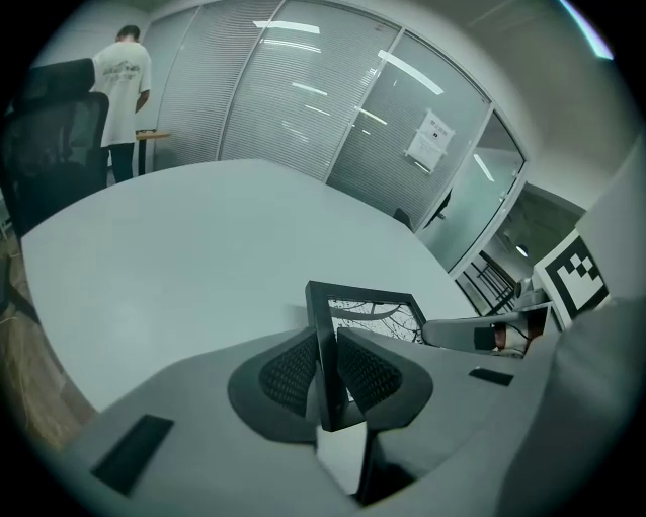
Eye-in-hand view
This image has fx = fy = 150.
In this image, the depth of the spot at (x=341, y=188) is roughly 55 inches.
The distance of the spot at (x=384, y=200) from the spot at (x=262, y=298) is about 62 inches.
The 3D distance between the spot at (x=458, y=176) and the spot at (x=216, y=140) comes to 100 inches.
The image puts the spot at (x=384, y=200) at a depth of 56 inches.
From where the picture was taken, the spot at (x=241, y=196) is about 12 inches away.
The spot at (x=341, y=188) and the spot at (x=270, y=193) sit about 45 inches from each other.
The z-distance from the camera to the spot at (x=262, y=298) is 6 inches.
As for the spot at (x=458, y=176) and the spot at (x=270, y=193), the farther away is the spot at (x=458, y=176).
